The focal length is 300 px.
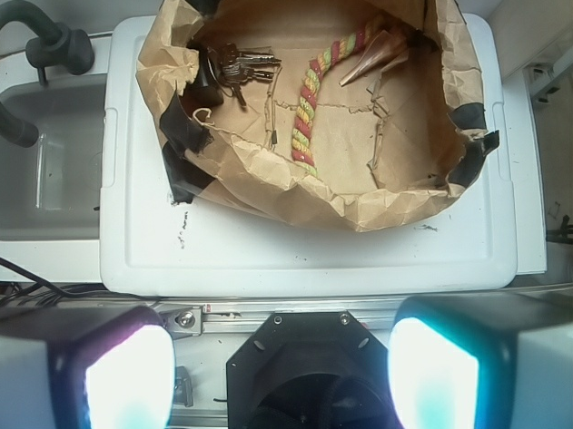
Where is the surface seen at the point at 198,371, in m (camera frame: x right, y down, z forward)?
(-0.082, 0.148, 0.271)

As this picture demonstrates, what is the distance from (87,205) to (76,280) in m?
0.076

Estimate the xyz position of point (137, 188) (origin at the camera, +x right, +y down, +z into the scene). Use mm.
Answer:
(-146, -26, 284)

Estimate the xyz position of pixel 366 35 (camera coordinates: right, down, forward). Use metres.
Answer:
(0.079, -0.176, 0.291)

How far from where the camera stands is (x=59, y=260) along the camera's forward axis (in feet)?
0.915

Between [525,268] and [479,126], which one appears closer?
[479,126]

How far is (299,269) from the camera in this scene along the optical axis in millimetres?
284

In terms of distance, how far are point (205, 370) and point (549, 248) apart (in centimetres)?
36.7

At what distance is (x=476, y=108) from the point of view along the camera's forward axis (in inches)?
8.21

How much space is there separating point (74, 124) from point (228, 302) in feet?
0.804

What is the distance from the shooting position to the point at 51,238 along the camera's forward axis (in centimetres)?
28.2

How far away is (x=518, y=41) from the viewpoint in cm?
27.5

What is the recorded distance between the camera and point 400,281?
0.940 ft

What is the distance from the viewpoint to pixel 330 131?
0.300 meters

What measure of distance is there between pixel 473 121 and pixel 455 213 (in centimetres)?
11.3

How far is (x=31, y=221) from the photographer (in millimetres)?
283

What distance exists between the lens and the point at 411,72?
0.302 m

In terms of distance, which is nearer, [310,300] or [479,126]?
[479,126]

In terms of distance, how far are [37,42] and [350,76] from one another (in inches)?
12.29

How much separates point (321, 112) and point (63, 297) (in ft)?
1.052
